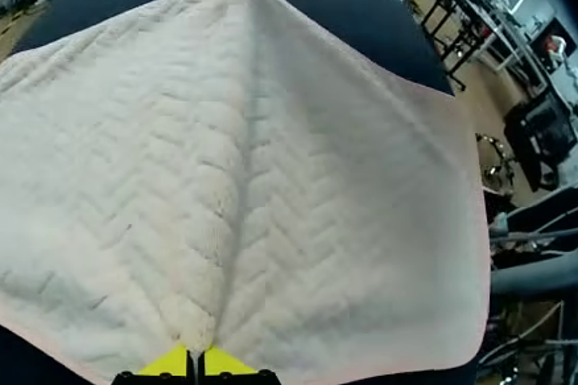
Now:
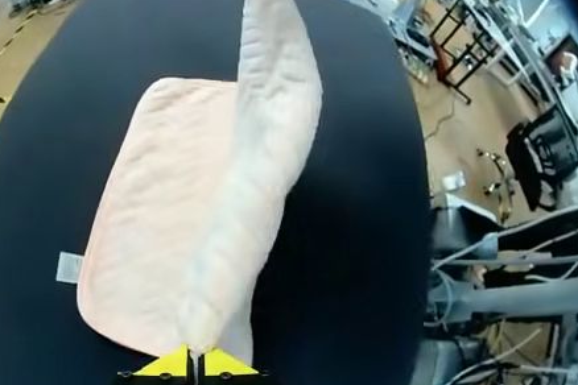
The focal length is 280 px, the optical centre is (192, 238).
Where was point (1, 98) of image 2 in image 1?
out of view
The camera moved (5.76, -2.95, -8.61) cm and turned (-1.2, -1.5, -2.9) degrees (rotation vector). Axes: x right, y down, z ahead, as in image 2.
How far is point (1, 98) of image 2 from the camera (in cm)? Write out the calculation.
Match in image 1: out of view, so can't triangulate
Estimated depth ≈ 125.9 cm
